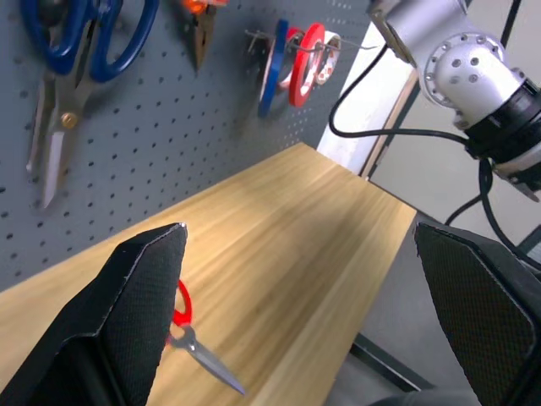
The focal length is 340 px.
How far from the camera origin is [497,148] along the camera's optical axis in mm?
278

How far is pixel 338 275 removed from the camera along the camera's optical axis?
1.475 feet

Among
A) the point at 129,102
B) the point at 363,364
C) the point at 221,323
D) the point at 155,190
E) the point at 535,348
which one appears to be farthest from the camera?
the point at 363,364

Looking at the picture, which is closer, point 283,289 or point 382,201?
point 283,289

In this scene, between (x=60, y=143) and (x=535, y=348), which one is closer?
(x=535, y=348)

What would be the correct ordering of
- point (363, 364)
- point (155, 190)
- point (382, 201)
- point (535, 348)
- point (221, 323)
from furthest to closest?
point (363, 364), point (382, 201), point (155, 190), point (221, 323), point (535, 348)

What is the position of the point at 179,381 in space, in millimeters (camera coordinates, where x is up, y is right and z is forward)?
(-154, -78, 288)

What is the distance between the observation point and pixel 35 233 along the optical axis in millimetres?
292

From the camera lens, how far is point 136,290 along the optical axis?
7.0 cm

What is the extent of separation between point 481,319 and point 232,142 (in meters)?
0.451

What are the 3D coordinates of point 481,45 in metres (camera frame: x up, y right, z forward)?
(0.131, 0.174, 0.266)

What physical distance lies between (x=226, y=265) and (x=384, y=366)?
0.766 m

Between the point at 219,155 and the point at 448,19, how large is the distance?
316mm

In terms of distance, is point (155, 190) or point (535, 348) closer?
point (535, 348)

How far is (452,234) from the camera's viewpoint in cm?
8.5

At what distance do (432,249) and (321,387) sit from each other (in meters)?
0.282

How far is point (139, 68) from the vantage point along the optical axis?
280 mm

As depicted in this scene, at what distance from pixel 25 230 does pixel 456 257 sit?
32.4 cm

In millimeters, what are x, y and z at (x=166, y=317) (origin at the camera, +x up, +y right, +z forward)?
(-29, -26, 86)

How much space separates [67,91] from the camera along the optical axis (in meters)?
0.226

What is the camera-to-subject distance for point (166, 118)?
346 millimetres

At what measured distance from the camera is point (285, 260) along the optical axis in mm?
440

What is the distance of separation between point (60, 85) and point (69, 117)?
0.025 meters
